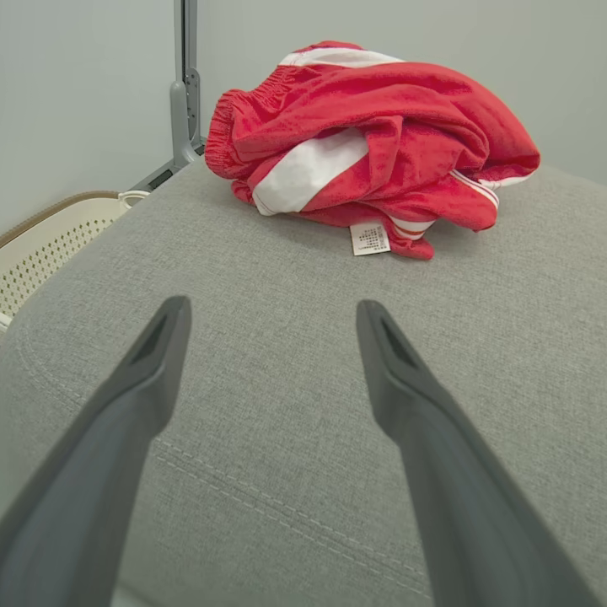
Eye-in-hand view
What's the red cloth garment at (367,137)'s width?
approx. 0.120 m
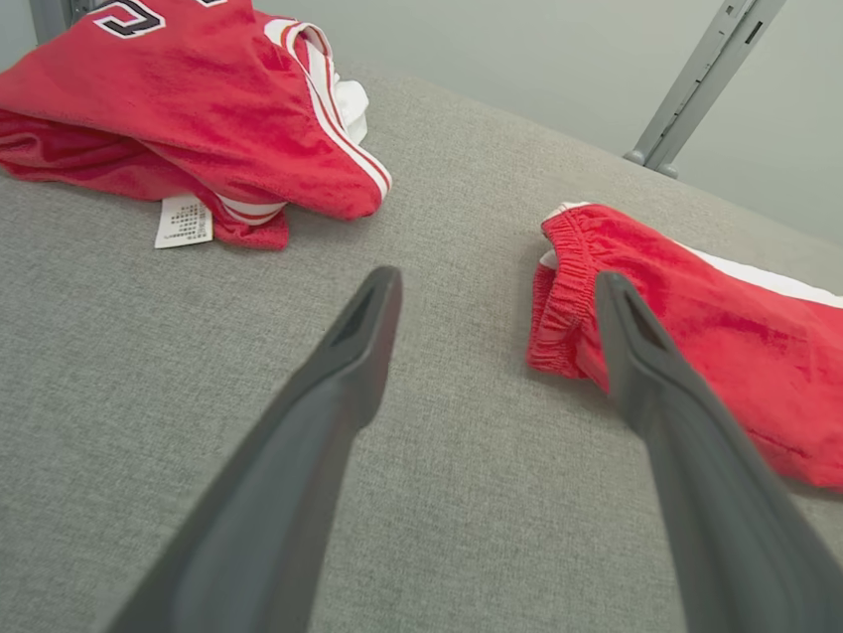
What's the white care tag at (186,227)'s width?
approx. 0.026 m
